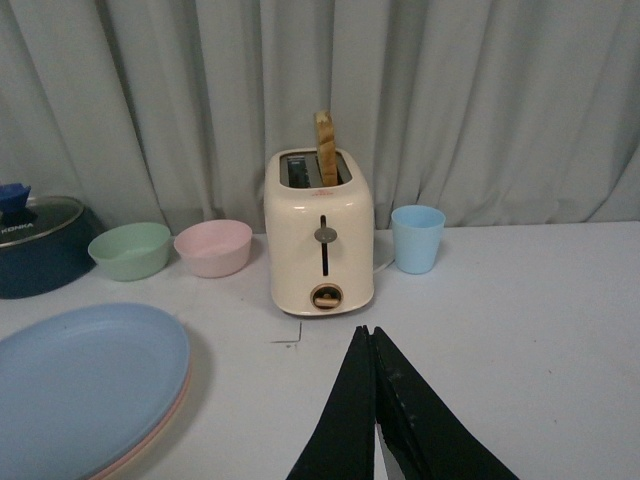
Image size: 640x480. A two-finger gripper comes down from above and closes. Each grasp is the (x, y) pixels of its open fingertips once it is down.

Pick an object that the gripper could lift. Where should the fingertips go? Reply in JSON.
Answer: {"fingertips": [[387, 226], [445, 236]]}

